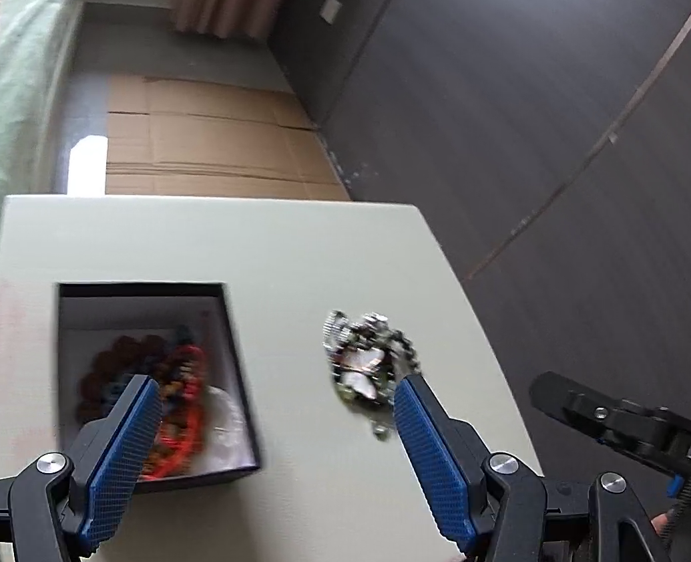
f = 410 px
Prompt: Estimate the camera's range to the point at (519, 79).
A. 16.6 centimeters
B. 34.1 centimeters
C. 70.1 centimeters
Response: C

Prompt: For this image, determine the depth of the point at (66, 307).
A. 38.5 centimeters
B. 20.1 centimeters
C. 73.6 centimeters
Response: B

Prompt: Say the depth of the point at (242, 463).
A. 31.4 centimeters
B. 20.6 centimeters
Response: B

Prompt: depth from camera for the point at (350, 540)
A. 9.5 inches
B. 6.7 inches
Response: A

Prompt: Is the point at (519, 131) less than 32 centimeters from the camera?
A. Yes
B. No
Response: B

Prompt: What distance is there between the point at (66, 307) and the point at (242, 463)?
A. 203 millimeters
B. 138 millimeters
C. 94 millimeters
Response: B

